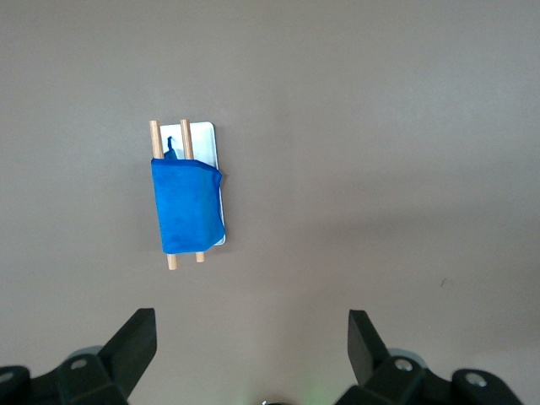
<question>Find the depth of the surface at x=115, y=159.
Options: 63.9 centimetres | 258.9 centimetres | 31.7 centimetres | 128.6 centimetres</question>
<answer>63.9 centimetres</answer>
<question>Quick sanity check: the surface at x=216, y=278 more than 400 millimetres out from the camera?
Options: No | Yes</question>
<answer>Yes</answer>
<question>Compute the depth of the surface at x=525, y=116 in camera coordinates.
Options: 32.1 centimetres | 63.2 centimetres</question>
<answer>63.2 centimetres</answer>
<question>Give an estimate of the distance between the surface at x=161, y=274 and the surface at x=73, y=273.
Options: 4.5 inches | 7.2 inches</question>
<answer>7.2 inches</answer>
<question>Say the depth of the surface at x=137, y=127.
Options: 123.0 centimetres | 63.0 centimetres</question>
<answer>63.0 centimetres</answer>
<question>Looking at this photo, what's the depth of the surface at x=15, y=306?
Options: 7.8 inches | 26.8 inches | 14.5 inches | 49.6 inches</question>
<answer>26.8 inches</answer>
